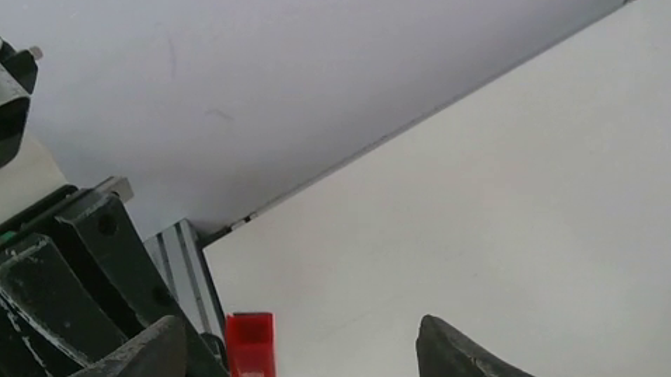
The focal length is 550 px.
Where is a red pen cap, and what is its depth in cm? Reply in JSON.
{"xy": [249, 331], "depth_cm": 15.1}
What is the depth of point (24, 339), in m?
0.183
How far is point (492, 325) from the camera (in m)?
0.518
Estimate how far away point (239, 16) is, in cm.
62.1
